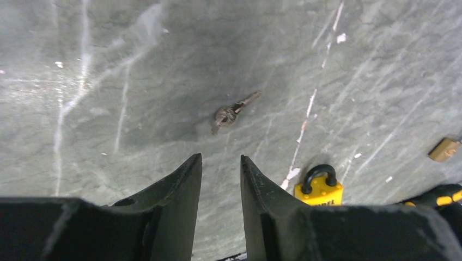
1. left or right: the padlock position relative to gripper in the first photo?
right
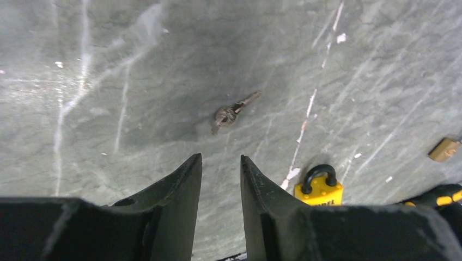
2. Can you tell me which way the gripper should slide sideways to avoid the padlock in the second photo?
left
